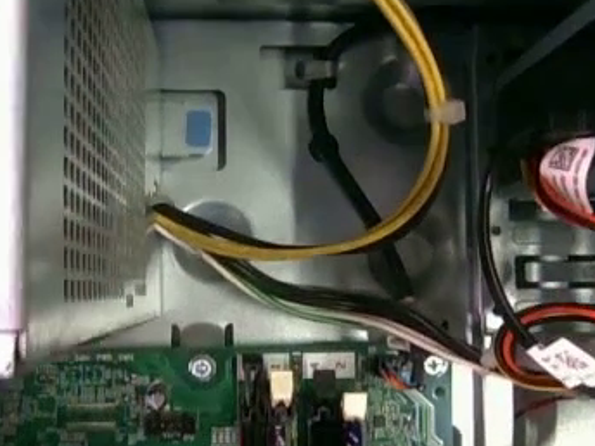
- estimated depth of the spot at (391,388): 0.22 metres.
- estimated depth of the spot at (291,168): 0.23 metres.
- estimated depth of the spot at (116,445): 0.20 metres.
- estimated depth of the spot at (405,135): 0.23 metres.
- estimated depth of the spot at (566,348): 0.14 metres.
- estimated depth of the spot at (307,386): 0.21 metres.
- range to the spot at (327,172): 0.23 metres.
